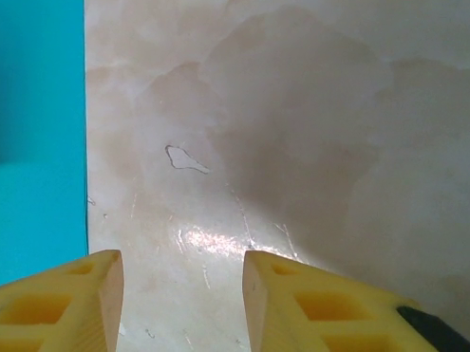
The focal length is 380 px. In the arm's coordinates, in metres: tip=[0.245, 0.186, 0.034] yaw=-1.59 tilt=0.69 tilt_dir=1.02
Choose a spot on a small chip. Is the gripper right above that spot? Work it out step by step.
Small chip: at (189, 159)
Spot straight below the gripper: (231, 235)
Offset right in the picture ≈ -0.014 m
Offset up in the picture ≈ 0.022 m
Picture right, in the arm's axes = (cos(yaw), sin(yaw)) = (cos(-1.59), sin(-1.59)) = (-0.019, -1.000)
Picture up, in the arm's axes = (-sin(yaw), cos(yaw)) = (1.000, -0.019)
Move = offset right * picture right + offset up * picture up = -0.014 * (-0.019, -1.000) + 0.022 * (1.000, -0.019) = (0.022, 0.014) m
Target = tip + move = (0.245, 0.186) + (0.022, 0.014) = (0.267, 0.200) m
Distance to move = sqrt(0.022^2 + 0.014^2) = 0.026 m
Lined up (within 0.02 m)? 0.026 >= 0.02, so no
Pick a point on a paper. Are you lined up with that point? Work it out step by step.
Paper: at (6, 67)
Spot straight below the gripper: (231, 235)
Offset right in the picture ≈ -0.107 m
Offset up in the picture ≈ 0.053 m
Picture right, in the arm's axes = (cos(yaw), sin(yaw)) = (cos(-1.59), sin(-1.59)) = (-0.019, -1.000)
Picture up, in the arm's axes = (-sin(yaw), cos(yaw)) = (1.000, -0.019)
Move = offset right * picture right + offset up * picture up = -0.107 * (-0.019, -1.000) + 0.053 * (1.000, -0.019) = (0.055, 0.106) m
Target = tip + move = (0.245, 0.186) + (0.055, 0.106) = (0.300, 0.292) m
Distance to move = sqrt(0.055^2 + 0.106^2) = 0.119 m
Lined up (within 0.02 m)? 0.119 >= 0.02, so no
